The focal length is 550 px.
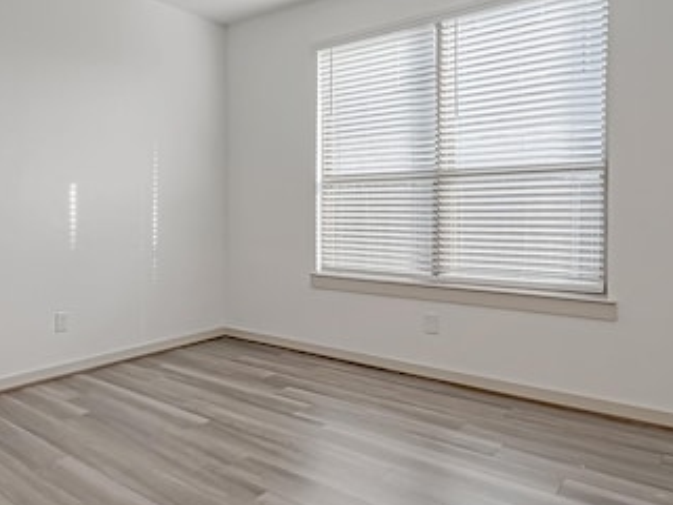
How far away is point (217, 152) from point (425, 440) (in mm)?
2925

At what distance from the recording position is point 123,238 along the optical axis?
387 centimetres

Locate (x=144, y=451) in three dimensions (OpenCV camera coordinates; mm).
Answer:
(-905, 919, 2501)

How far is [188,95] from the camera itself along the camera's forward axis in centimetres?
438

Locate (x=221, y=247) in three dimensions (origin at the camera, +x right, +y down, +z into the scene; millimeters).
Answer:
(-1046, -52, 4817)

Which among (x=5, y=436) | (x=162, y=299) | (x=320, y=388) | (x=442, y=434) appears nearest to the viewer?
(x=5, y=436)

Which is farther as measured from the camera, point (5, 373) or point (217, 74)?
point (217, 74)

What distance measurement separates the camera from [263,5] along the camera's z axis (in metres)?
4.28

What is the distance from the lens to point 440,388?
3774mm

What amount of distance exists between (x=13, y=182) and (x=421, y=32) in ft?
9.46

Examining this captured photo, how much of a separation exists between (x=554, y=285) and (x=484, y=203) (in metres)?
0.61

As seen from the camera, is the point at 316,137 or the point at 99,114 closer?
the point at 99,114

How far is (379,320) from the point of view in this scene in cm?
413

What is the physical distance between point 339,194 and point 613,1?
2003 mm

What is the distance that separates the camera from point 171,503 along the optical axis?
82.1 inches

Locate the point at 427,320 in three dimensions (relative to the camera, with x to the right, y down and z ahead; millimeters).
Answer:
(546, 435, 3925)

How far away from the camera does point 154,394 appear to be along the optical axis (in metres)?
3.26

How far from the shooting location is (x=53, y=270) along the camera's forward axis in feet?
11.1

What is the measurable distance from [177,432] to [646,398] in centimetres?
242

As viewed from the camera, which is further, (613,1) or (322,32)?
(322,32)

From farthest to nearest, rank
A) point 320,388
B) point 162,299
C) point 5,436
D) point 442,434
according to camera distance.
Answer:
1. point 162,299
2. point 320,388
3. point 442,434
4. point 5,436

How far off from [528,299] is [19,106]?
3321 mm

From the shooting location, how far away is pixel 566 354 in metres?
3.52
